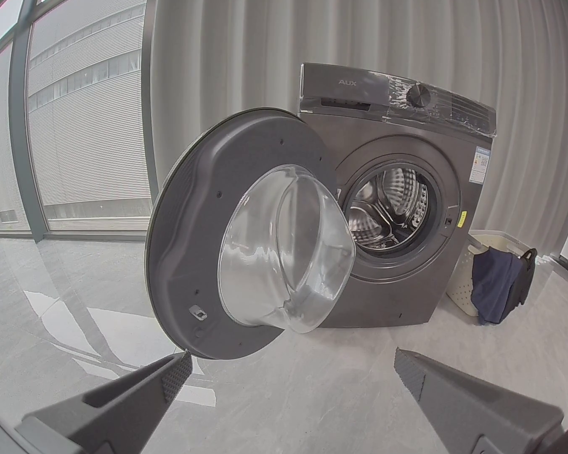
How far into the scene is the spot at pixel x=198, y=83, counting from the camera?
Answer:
The camera is 35.1 inches from the spot at pixel x=198, y=83.
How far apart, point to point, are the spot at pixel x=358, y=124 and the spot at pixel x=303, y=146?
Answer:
Approximately 9.5 inches.
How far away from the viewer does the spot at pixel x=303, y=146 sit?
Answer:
Roughly 14.1 inches from the viewpoint.
